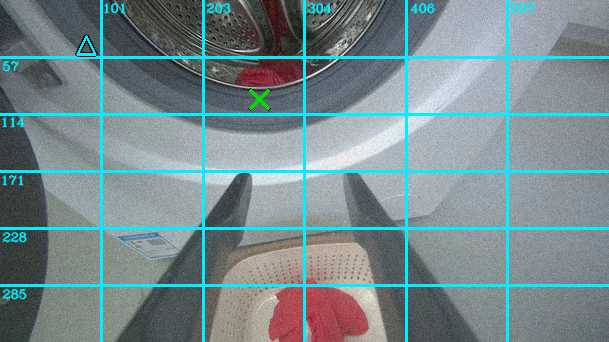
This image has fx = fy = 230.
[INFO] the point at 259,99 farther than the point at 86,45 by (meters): 0.114
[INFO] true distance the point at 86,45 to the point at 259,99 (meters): 0.172
